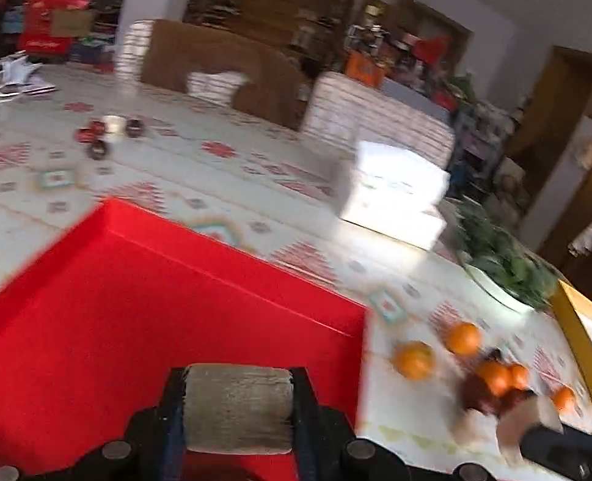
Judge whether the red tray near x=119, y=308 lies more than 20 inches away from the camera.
No.

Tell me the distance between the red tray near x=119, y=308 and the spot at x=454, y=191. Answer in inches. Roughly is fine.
151 inches.

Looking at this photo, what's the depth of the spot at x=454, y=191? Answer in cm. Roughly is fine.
361 centimetres.

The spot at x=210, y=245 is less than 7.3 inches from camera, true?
No.

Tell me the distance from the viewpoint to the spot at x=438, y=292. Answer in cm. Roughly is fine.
43 centimetres.

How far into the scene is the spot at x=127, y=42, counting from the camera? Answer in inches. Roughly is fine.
31 inches.

